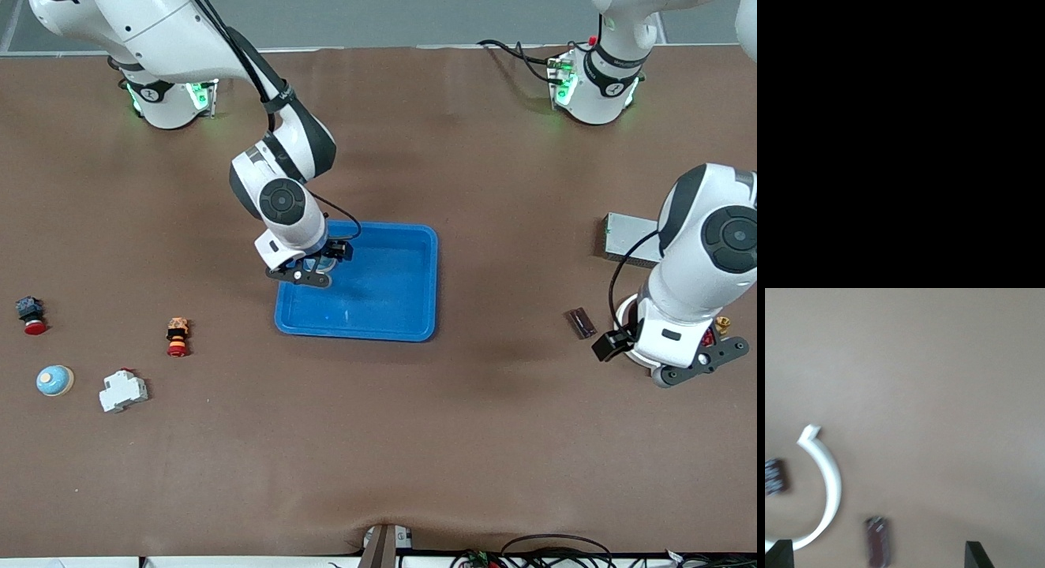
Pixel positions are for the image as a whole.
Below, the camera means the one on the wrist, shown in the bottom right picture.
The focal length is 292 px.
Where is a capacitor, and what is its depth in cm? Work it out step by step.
Position in the image: (878, 542)
Opposite edges: (867, 543), (889, 541)
Size in the image = √((889 − 867)² + (543 − 541)²) = 22 px
Actual size ≈ 2.9 cm
Distance = focal length × actual size / size in the image = 292 × 2.9 / 22 = 38.5 cm
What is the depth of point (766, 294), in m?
0.392
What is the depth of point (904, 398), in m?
0.380
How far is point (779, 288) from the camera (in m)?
0.389
